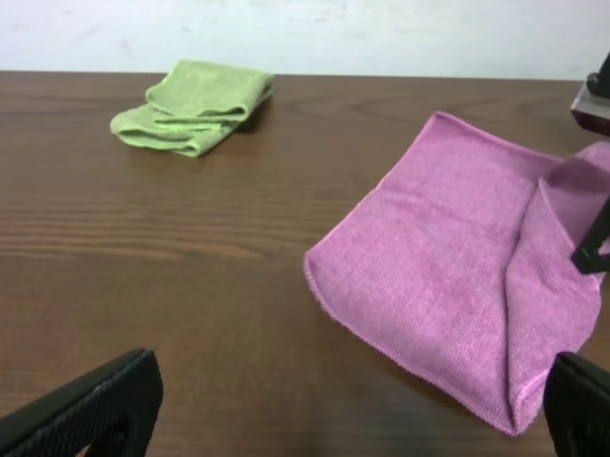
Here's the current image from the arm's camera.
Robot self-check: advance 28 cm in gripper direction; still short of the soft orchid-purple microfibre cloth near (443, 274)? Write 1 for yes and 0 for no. 0
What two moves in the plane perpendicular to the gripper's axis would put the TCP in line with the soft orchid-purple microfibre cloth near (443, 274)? Right by 7.1 cm / down by 10.2 cm
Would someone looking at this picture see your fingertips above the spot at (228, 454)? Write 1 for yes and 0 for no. 1
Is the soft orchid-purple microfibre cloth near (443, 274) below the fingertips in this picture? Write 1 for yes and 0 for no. 0
